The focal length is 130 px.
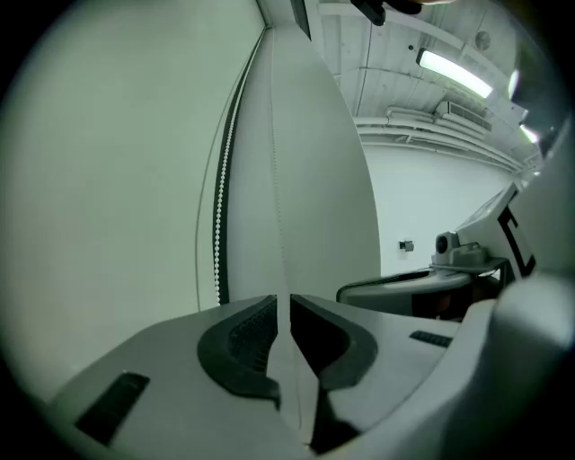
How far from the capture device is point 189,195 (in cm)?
18.2

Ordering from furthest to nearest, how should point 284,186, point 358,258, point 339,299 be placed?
1. point 284,186
2. point 358,258
3. point 339,299

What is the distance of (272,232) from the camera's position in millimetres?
201

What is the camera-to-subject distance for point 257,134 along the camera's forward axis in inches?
9.06

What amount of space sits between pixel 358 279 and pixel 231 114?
40.1cm

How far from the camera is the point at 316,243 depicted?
0.184 meters

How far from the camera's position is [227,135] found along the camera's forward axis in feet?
0.755

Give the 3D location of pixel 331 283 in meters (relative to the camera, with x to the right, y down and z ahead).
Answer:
(0.059, 0.074, 0.174)

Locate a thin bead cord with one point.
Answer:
(276, 179)

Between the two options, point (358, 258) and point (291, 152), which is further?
point (291, 152)

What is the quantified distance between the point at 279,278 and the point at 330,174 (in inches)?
6.71

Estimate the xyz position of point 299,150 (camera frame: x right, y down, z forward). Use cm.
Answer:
(1.9, -13.1, 20.3)

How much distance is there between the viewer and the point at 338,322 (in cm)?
6.0

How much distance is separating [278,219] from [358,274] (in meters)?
0.136

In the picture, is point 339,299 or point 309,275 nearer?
point 339,299

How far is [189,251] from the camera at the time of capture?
0.582ft

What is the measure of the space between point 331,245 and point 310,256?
3.3cm

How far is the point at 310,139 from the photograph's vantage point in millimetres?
200
